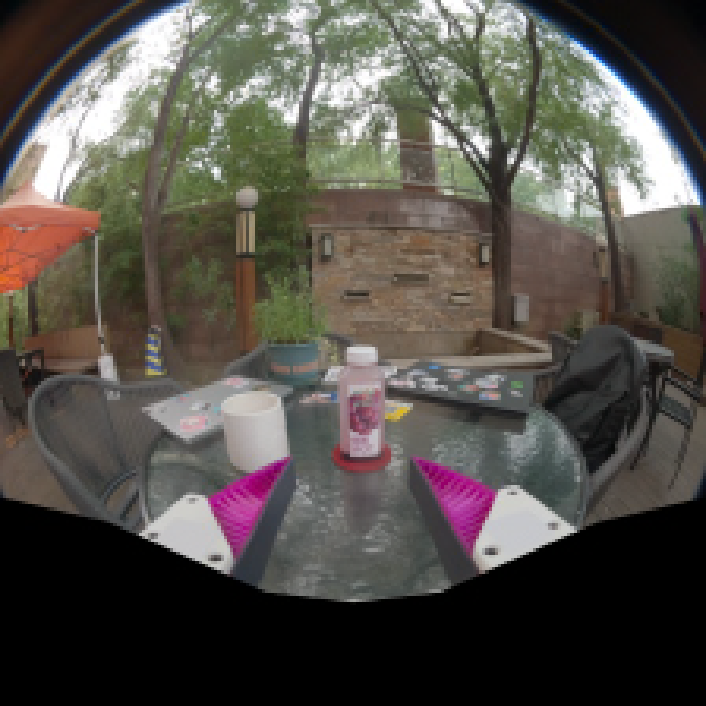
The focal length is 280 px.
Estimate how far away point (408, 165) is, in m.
3.044
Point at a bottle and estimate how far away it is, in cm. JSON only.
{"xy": [360, 382], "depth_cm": 36.4}
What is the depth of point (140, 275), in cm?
260.5
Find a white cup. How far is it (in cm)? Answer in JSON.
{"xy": [253, 423], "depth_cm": 32.4}
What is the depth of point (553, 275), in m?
3.701
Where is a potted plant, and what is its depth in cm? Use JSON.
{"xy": [291, 326], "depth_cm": 67.8}
